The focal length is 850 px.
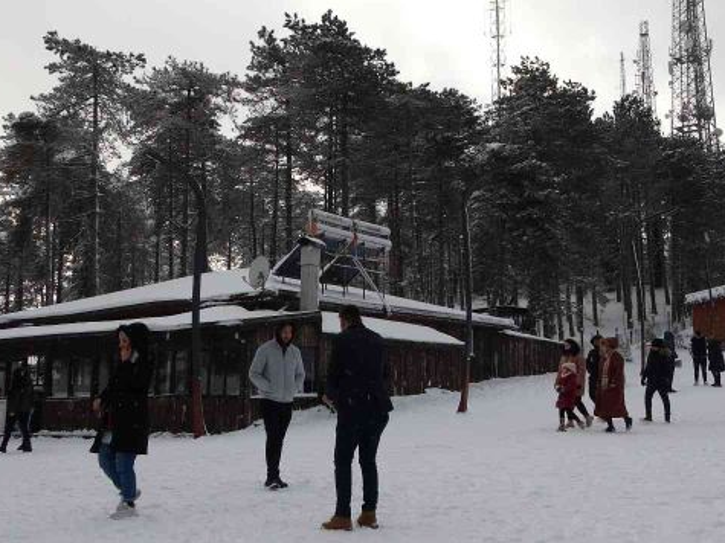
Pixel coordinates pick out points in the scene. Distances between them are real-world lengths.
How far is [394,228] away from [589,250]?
10.5 m

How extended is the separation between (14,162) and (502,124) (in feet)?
78.5

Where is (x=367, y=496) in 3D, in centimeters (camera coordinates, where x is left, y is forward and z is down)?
(-4, 710, 185)

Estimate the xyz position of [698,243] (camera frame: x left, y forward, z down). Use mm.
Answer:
(-21444, 53545, -1795)

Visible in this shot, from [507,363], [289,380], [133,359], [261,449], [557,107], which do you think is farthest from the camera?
[557,107]

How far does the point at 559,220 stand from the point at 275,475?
105ft

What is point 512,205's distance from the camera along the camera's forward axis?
40.0 meters

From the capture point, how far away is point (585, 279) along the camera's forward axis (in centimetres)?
4268

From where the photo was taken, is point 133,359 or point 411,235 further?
point 411,235

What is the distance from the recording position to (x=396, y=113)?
132 feet

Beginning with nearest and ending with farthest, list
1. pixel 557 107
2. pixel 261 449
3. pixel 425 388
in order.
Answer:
1. pixel 261 449
2. pixel 425 388
3. pixel 557 107

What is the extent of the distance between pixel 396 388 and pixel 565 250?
635 inches

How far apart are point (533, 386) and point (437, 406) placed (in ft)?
23.8

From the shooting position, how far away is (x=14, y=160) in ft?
139

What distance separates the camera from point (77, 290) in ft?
164

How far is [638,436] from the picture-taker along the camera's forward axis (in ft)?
48.1

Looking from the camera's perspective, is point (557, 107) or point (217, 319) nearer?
point (217, 319)

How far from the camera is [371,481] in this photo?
276 inches

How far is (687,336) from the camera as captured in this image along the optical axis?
45.1 metres

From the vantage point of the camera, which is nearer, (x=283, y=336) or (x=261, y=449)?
(x=283, y=336)

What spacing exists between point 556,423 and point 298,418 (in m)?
7.11

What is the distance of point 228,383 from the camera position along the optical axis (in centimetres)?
2236

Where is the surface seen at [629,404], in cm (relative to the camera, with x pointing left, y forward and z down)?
(-703, 2228, 351)
